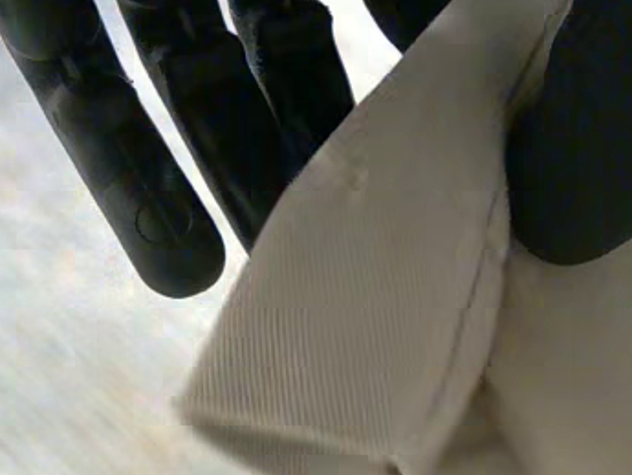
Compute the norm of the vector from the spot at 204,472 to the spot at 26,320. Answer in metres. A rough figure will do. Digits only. 0.25
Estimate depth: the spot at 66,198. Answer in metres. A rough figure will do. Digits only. 0.78
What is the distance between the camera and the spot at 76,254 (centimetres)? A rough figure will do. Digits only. 72
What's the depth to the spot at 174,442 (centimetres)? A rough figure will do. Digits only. 55
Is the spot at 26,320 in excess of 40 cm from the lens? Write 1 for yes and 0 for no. 1
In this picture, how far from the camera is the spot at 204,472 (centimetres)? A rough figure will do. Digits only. 53
